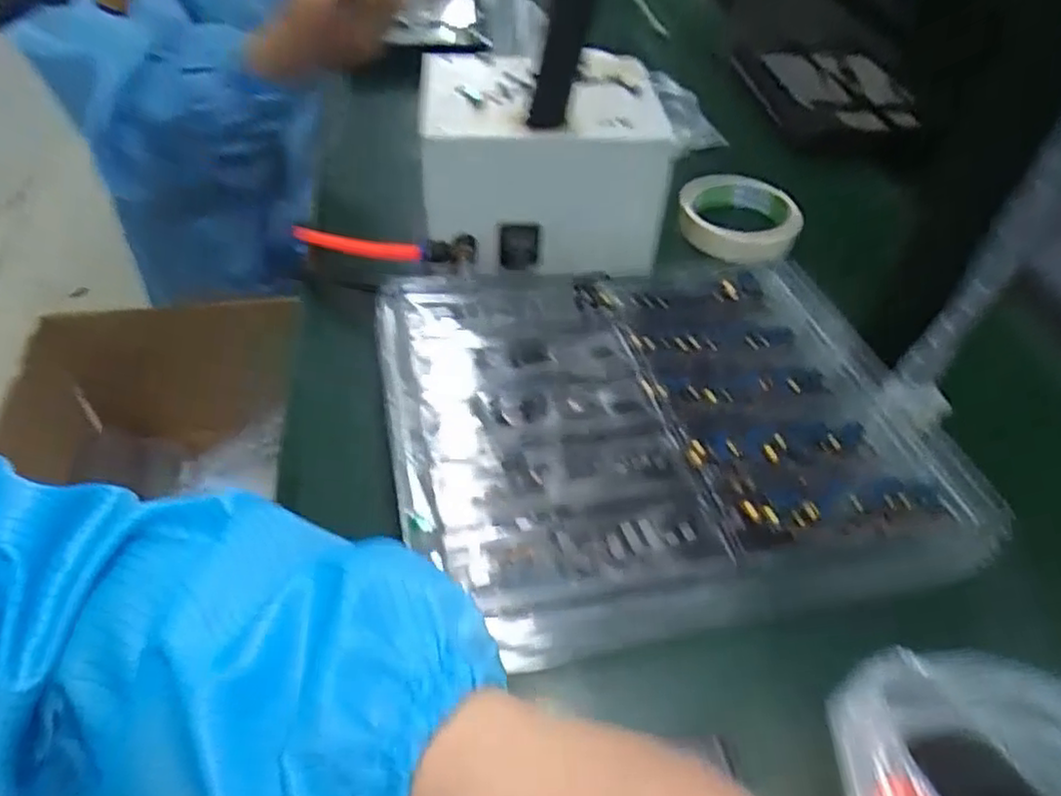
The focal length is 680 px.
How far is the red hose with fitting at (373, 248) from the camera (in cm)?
48.5
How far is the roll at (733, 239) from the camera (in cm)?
53.7
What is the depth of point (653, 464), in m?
0.35
